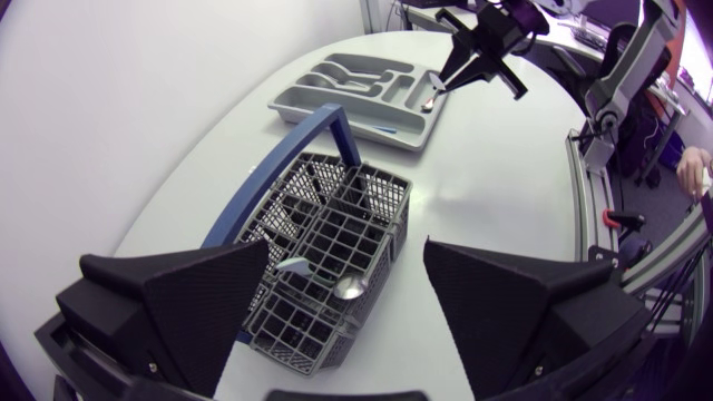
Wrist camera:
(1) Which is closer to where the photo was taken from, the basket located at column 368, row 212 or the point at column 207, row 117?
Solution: The basket located at column 368, row 212.
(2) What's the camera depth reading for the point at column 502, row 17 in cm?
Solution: ~20 centimetres.
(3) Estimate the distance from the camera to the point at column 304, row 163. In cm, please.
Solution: ~30 centimetres.
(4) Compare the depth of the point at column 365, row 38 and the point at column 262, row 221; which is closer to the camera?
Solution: The point at column 262, row 221.
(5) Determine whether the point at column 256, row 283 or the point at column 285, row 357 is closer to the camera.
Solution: The point at column 256, row 283.
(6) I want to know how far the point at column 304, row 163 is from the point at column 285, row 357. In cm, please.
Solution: ~21 centimetres.
